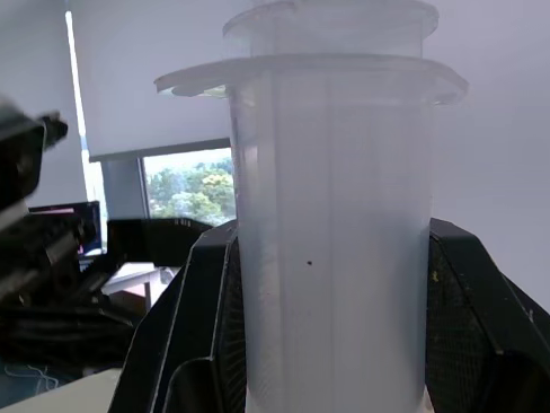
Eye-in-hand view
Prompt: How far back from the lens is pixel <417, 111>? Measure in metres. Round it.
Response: 0.08

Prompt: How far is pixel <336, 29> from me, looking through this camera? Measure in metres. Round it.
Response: 0.07

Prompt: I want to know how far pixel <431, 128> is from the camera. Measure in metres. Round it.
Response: 0.08

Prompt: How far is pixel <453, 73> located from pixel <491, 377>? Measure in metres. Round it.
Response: 0.05

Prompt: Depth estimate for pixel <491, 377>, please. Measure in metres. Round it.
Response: 0.06

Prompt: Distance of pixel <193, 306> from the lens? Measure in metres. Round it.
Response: 0.07

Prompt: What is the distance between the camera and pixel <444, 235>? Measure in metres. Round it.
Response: 0.08

